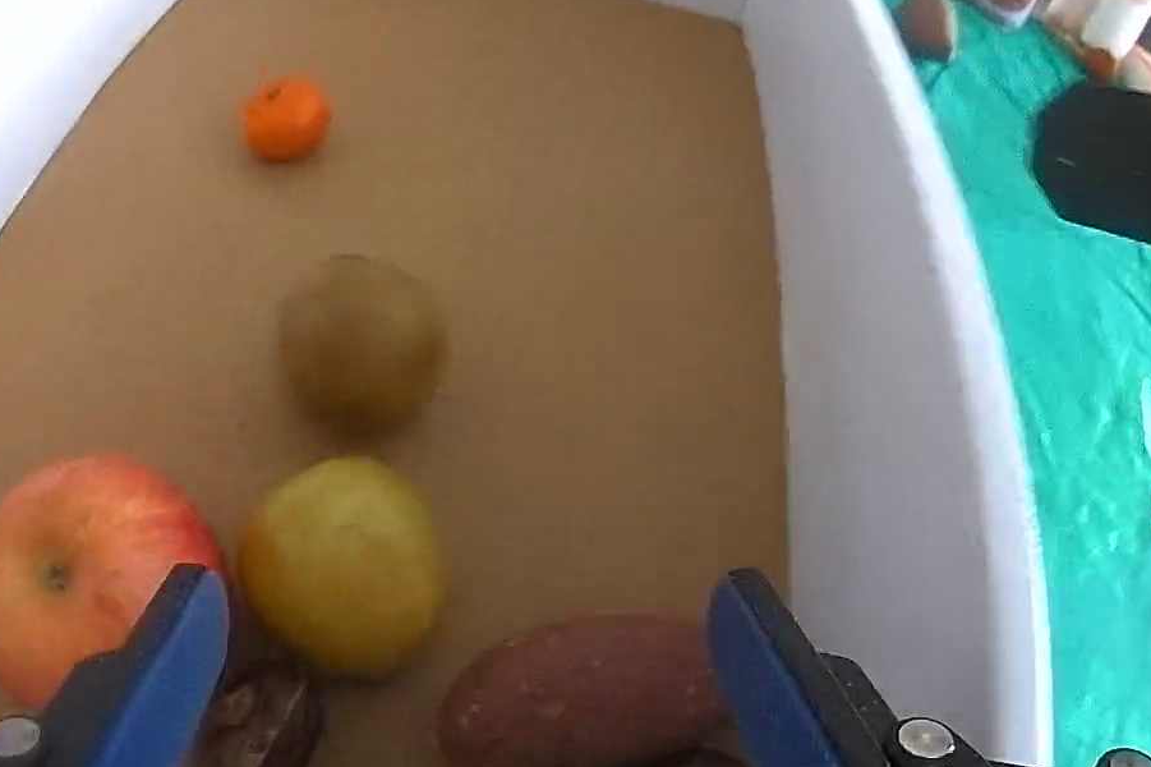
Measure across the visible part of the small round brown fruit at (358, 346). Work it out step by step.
Physical size ≈ 4.7 cm
Edge pixels: (313, 415), (408, 272)
Size in pixels = √((408 - 313)² + (415 - 272)²) = 172 px
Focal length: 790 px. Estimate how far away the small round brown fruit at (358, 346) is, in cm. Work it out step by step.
Distance from the camera = focal length × physical size / size in pixels = 790 × 4.7 / 172 = 21.6 cm
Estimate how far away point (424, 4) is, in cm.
34.6
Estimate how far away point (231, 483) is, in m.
0.21
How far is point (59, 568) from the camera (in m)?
0.14
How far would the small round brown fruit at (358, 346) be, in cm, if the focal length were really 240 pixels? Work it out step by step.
Distance from the camera = focal length × physical size / size in pixels = 240 × 4.7 / 172 = 6.6 cm
